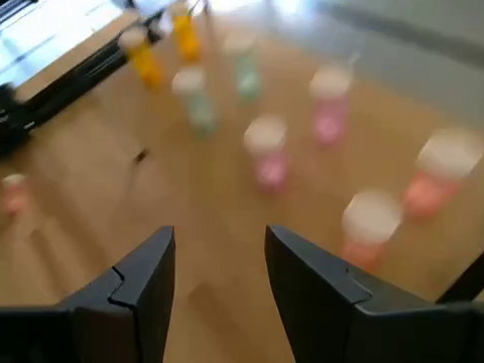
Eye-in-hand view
Q: 4.3 cm wide hole, the pink white-capped bottle at [451, 154] pass or not
A: Yes.
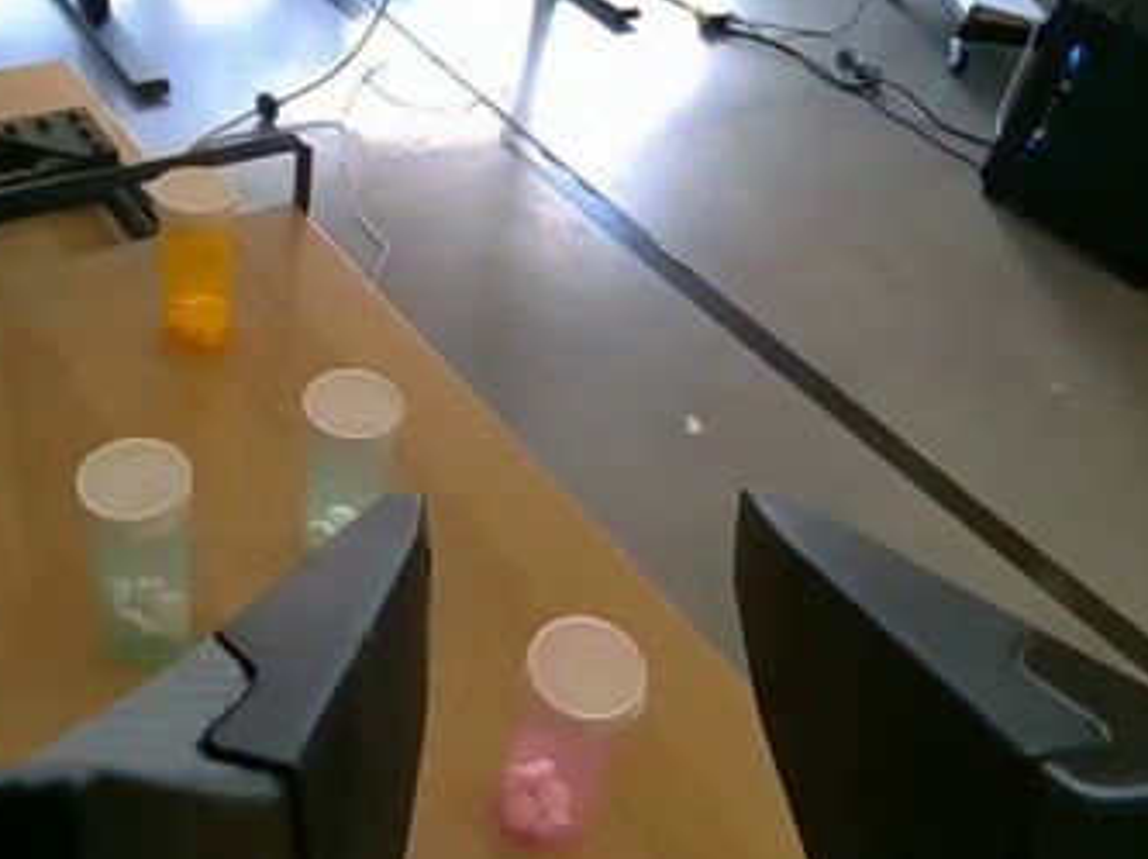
Q: 4 cm wide hole, the white cap at [139, 477] pass or not
A: Yes.
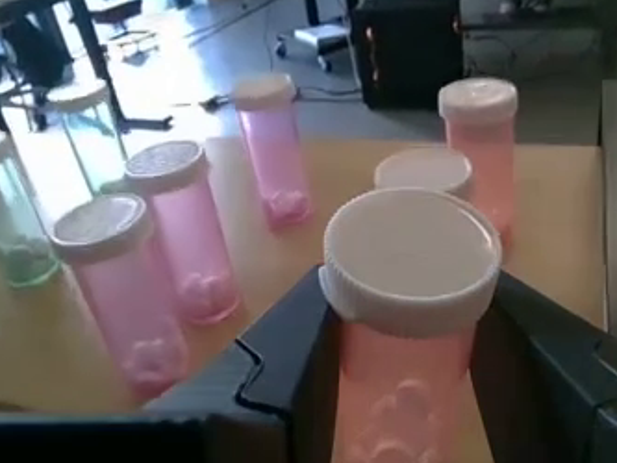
Q: 4 cm wide hole, the pink medicine bottle at [262, 93] pass or not
A: Yes.
